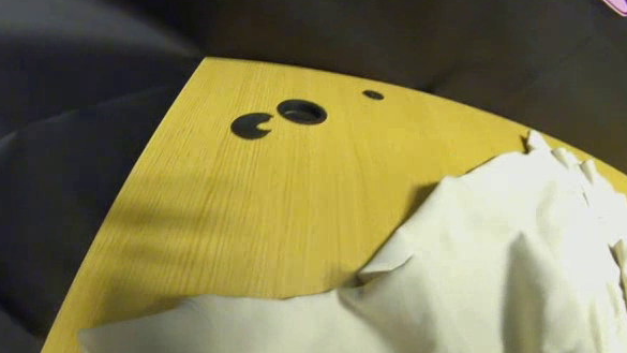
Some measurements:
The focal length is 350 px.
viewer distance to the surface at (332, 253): 0.233 metres
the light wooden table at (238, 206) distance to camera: 0.249 metres
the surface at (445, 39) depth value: 0.402 metres
